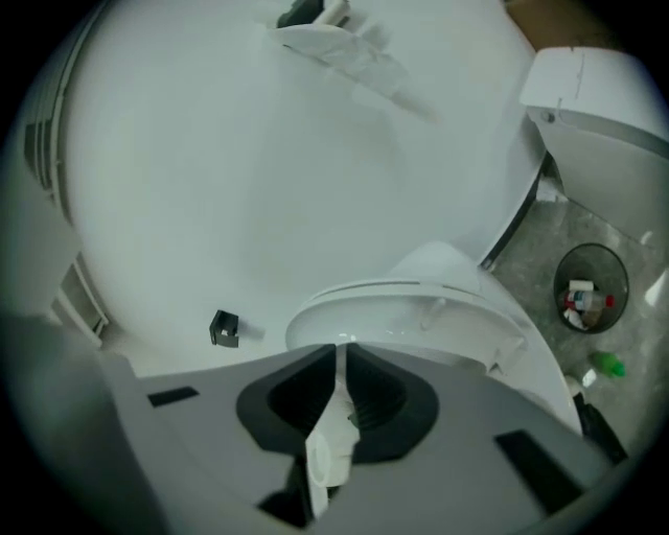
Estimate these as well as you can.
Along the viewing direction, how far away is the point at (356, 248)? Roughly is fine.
Approx. 502 millimetres.

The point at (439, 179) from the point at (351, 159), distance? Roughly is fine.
Approx. 272 millimetres.

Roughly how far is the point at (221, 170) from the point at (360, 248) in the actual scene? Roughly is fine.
Approx. 468 millimetres.

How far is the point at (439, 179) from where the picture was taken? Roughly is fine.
Approx. 391 millimetres.

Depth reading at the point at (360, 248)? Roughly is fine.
Approx. 503 millimetres.

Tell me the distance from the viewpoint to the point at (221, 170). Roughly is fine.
Approx. 326 millimetres.

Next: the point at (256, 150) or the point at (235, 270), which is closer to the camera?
The point at (256, 150).

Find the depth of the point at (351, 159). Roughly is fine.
Approx. 354 millimetres.

